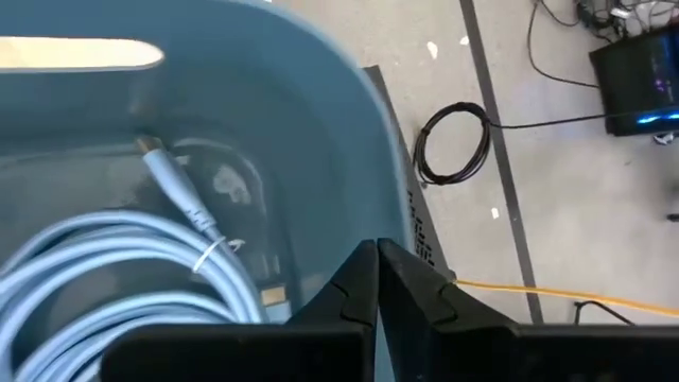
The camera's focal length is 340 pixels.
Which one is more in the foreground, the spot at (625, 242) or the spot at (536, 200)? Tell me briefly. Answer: The spot at (536, 200) is in front.
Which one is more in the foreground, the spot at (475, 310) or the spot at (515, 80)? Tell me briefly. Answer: The spot at (475, 310) is in front.
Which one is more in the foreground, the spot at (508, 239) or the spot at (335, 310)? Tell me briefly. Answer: The spot at (335, 310) is in front.
